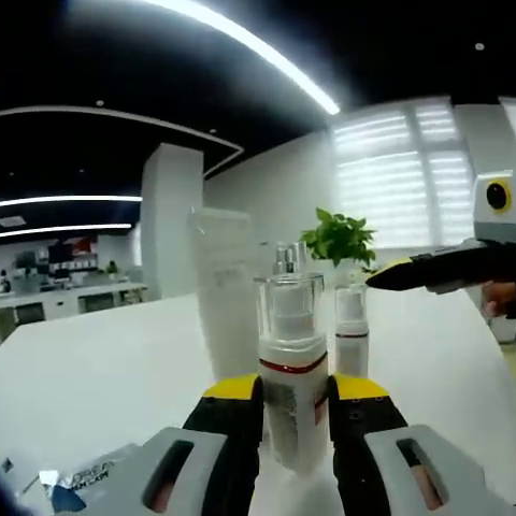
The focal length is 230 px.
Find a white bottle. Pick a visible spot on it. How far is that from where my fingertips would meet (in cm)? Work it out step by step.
Where the fingertips would meet: pixel (287, 359), depth ≈ 12.4 cm
White bottle: pixel (350, 298), depth ≈ 18.2 cm
Forward = object depth - fingertip depth = 18.2 - 12.4 = 5.8 cm
Right of the fingertips ≈ 5.1 cm
Down from the fingertips ≈ -2.9 cm
Total distance = √(forward² + right² + down²) = √(5.8² + 5.1² + (-2.9)²) = 8.2 cm
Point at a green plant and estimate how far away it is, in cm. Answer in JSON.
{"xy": [341, 237], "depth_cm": 95.6}
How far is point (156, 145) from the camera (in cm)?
235.1
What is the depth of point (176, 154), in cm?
242.6
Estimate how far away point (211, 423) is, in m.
0.07
